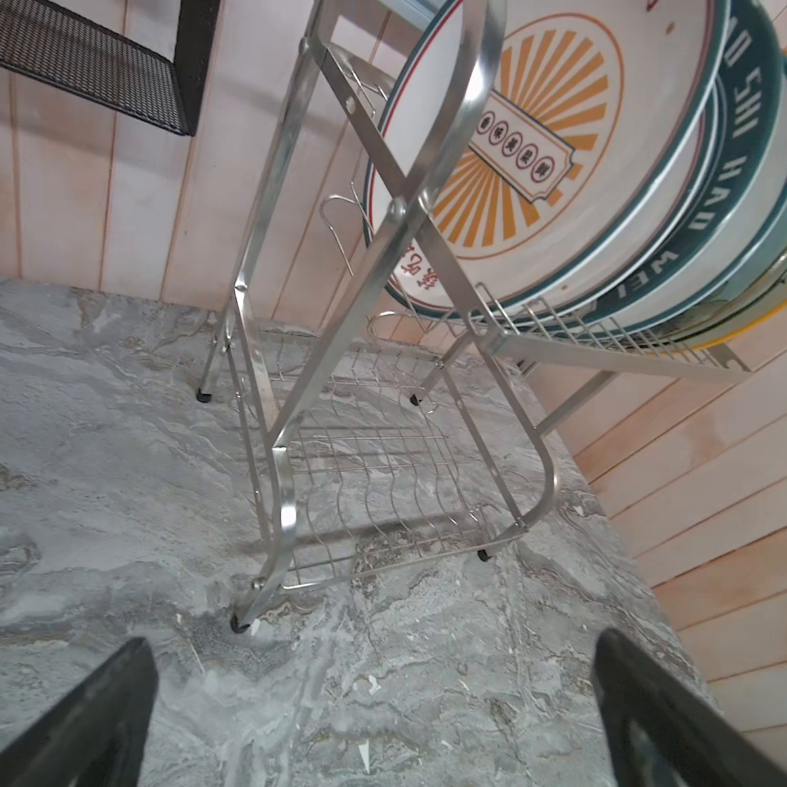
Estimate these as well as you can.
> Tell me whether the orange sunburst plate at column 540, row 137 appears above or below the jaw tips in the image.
The orange sunburst plate at column 540, row 137 appears above the jaw tips in the image.
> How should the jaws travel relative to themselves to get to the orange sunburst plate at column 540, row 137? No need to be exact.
The orange sunburst plate is 91 mm right, 100 mm up and 218 mm forward.
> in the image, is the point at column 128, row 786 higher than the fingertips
No.
